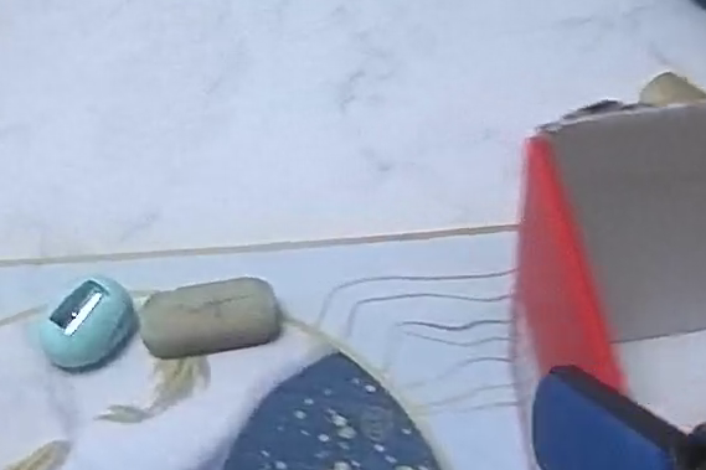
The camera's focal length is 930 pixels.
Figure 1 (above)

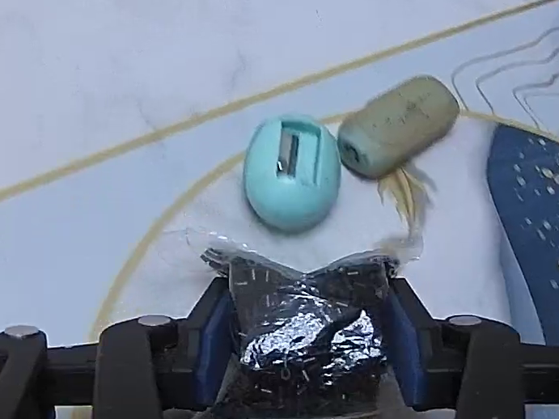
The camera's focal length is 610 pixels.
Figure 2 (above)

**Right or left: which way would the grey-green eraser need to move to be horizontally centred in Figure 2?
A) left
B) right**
A) left

